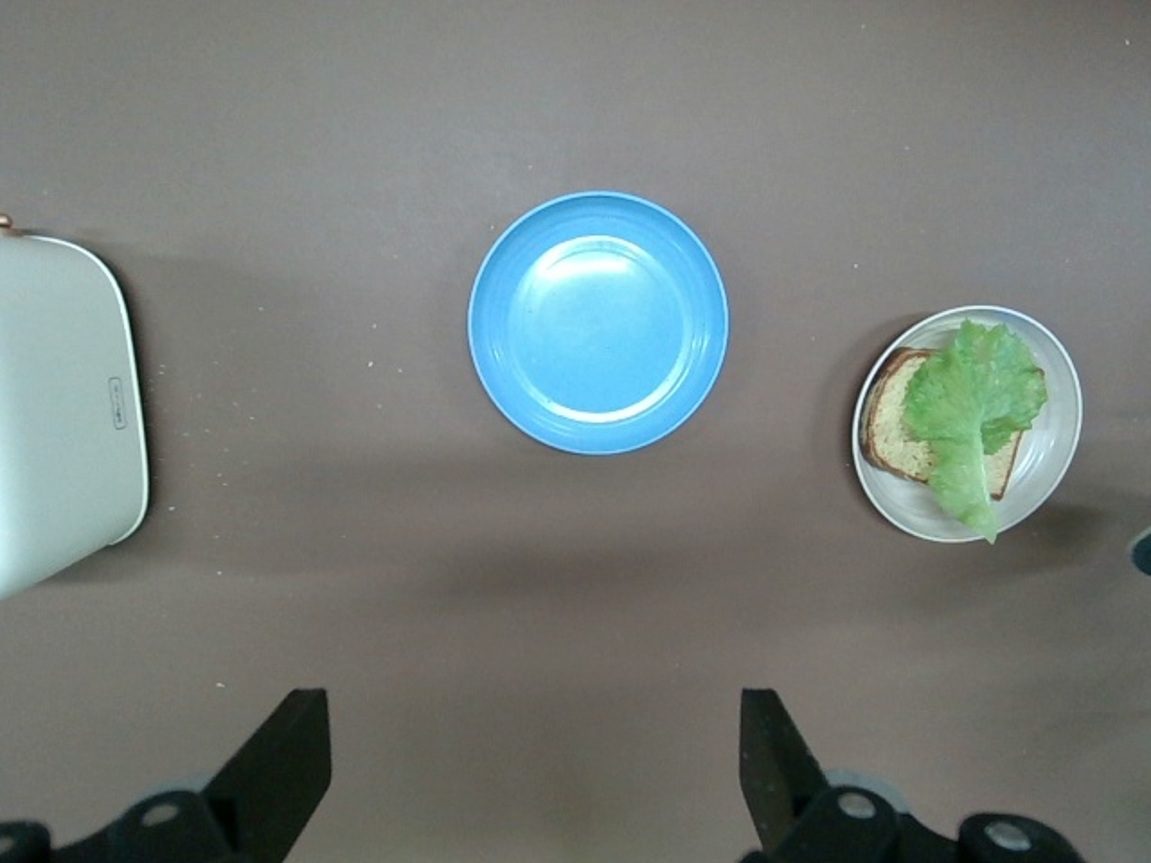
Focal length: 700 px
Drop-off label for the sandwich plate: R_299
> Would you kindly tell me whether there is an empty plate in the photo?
Yes, there is.
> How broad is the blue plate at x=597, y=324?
roughly 7.9 inches
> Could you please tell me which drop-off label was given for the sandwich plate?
R_299
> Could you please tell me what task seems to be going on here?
It looks like a sandwich is being put together.
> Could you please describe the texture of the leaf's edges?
The leaf has ruffled, wavy edges.
